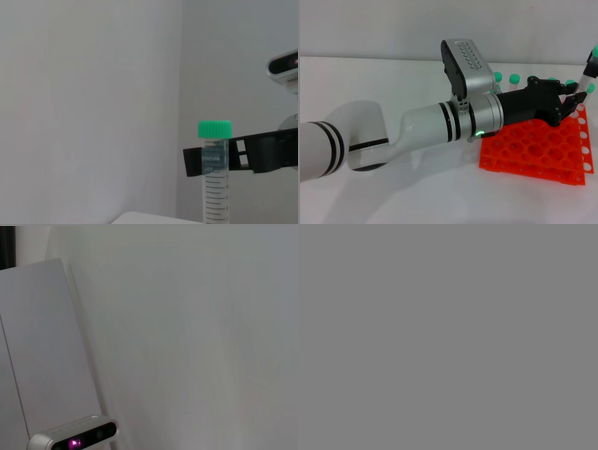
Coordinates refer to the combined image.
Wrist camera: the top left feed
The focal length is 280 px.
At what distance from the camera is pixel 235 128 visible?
963 mm

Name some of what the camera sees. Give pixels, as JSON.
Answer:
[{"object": "tube", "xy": [214, 186]}]
